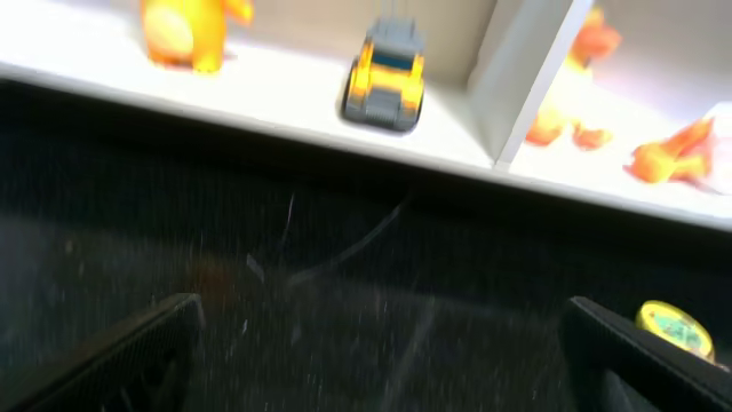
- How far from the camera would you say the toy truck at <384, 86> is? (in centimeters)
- ~27.2 cm
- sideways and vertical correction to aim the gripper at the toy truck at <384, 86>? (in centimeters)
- right 0.6 cm and up 3.2 cm
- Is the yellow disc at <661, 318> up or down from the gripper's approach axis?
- down
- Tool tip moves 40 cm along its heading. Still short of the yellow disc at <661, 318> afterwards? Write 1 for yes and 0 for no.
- 0
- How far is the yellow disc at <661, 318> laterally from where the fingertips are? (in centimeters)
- right 25.1 cm
